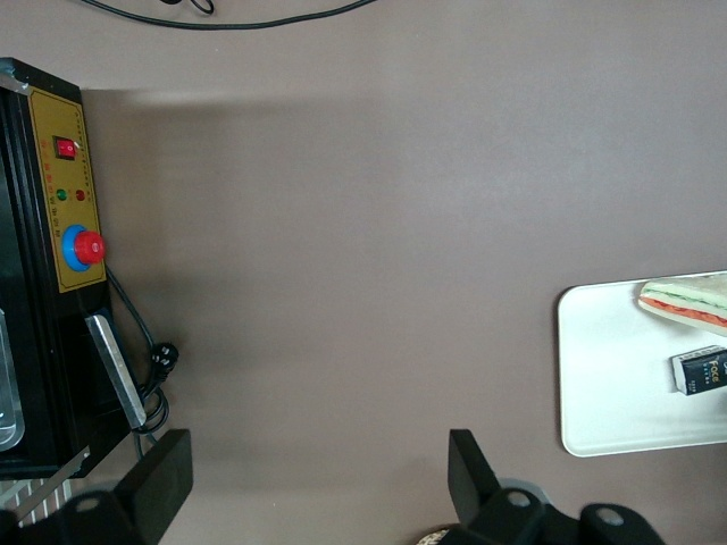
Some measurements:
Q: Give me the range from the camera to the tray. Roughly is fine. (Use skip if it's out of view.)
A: 629 millimeters or so.
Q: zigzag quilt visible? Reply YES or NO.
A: NO.
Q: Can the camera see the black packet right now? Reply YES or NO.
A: YES.
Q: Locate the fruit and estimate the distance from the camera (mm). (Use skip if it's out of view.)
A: skip
